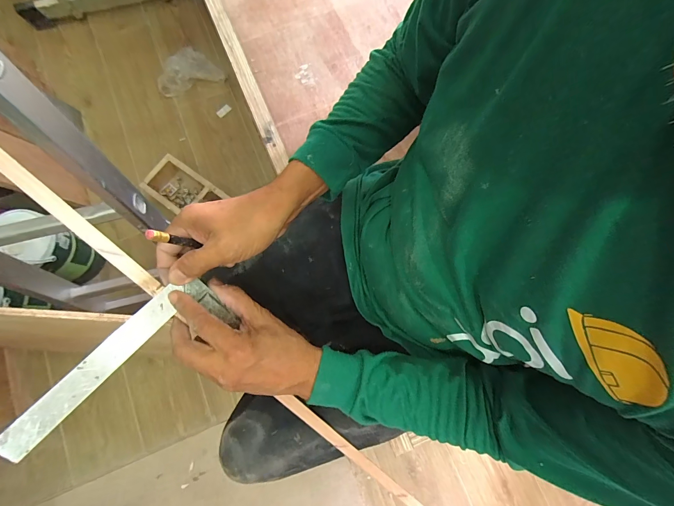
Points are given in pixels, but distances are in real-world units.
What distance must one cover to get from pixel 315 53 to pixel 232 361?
75.2 cm

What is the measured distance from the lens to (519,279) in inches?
9.31

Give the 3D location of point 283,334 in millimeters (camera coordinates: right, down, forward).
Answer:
(-57, 88, 330)

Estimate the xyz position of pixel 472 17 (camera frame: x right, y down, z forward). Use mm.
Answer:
(93, -162, 212)

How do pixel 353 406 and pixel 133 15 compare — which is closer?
pixel 353 406

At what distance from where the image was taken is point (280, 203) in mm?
322

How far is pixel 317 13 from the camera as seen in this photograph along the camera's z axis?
0.77 m

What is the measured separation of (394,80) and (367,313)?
0.31 metres

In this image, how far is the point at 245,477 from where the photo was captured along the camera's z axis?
1.379 feet

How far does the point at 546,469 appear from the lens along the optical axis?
293 millimetres

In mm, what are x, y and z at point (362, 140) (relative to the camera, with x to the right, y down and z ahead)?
(30, -132, 362)

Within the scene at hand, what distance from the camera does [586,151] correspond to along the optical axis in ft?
0.56

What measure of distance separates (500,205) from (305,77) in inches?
26.21

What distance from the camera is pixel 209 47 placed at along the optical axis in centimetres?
121.9

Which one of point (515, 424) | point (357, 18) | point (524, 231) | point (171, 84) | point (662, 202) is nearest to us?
point (662, 202)

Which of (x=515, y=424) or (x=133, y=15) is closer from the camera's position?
(x=515, y=424)

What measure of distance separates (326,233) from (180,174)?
2.524ft

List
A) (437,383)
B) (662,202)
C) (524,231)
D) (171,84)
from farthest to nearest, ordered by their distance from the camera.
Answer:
(171,84) → (437,383) → (524,231) → (662,202)

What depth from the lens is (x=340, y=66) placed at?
0.75m

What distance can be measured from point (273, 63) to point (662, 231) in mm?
807

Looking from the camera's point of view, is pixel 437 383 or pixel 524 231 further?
pixel 437 383

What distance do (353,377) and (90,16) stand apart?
1.66m

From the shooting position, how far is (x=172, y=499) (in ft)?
2.84
